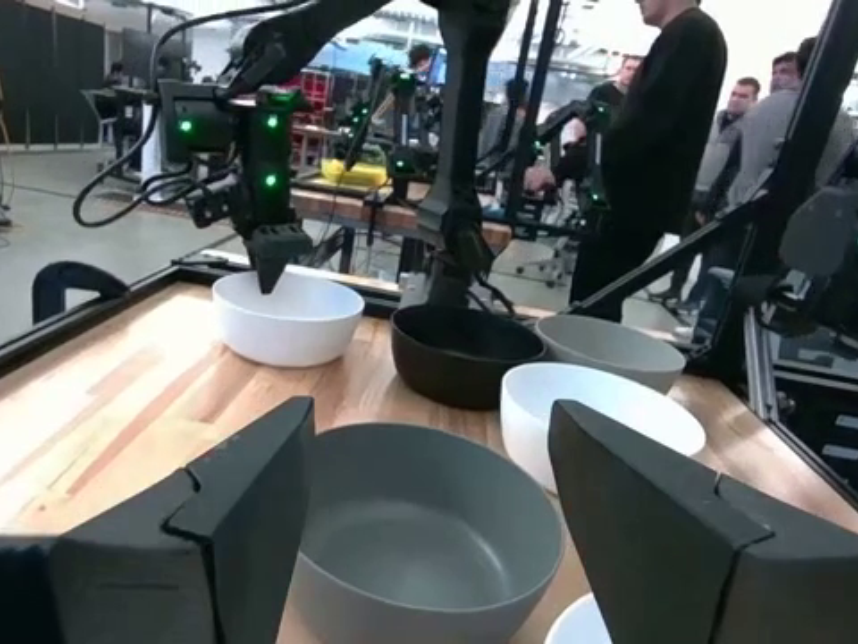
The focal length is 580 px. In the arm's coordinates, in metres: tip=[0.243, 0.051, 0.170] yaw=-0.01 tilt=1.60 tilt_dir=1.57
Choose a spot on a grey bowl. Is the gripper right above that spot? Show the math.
Grey bowl: at (422, 535)
Where the gripper would land: below the picture
Error right in the picture ≈ 0.039 m
Error up in the picture ≈ 0.220 m
Picture right, in the arm's axes = (cos(yaw), sin(yaw)) = (cos(-0.01), sin(-0.01)) = (1.000, -0.010)
Picture up, in the arm's axes = (-sin(yaw), cos(yaw)) = (0.010, 1.000)
Move = error right * picture right + error up * picture up = 0.039 * (1.000, -0.010) + 0.220 * (0.010, 1.000) = (0.041, 0.220) m
Goal = tip + move = (0.243, 0.051) + (0.041, 0.220) = (0.284, 0.271) m
Distance to move = sqrt(0.041^2 + 0.220^2) = 0.224 m
Lined up (within 0.02 m)? 0.224 >= 0.02, so no
